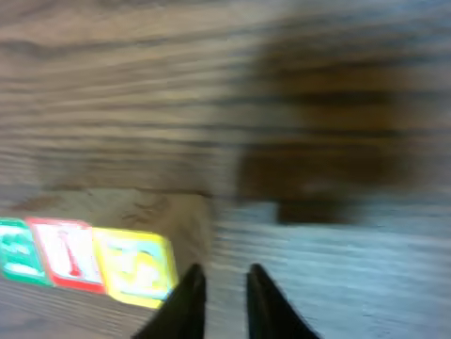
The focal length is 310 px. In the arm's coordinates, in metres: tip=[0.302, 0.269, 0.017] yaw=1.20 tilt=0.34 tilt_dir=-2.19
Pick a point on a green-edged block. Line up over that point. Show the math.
Green-edged block: at (8, 235)
Going straight down, the gripper lands at: (246, 237)
Offset right in the image: about -0.085 m
Offset up in the image: about 0.001 m
Image right, in the arm's axes = (cos(yaw), sin(yaw)) = (cos(1.20), sin(1.20)) = (0.362, 0.932)
Image up, in the arm's axes = (-sin(yaw), cos(yaw)) = (-0.932, 0.362)
Move = offset right * image right + offset up * image up = -0.085 * (0.362, 0.932) + 0.001 * (-0.932, 0.362) = (-0.032, -0.079) m
Target = tip + move = (0.302, 0.269) + (-0.032, -0.079) = (0.270, 0.190) m
Distance to move = sqrt((-0.032)^2 + (-0.079)^2) = 0.085 m
Lined up already (within 0.02 m)? 0.085 >= 0.02, so no
